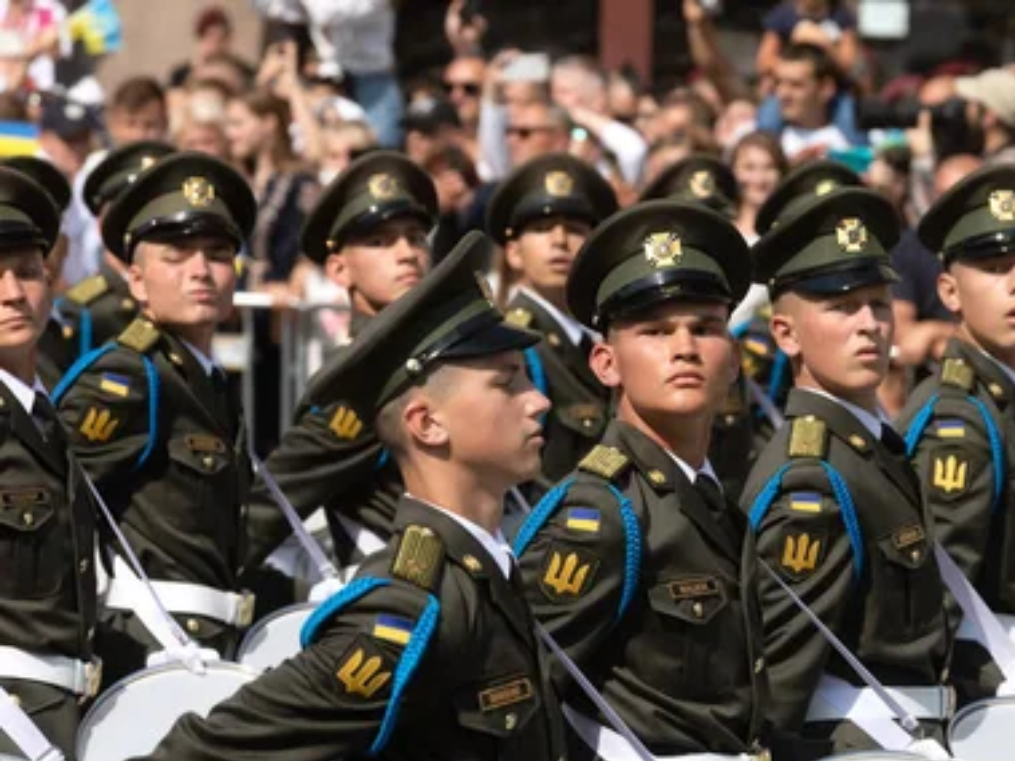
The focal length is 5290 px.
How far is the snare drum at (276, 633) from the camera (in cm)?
1307.7
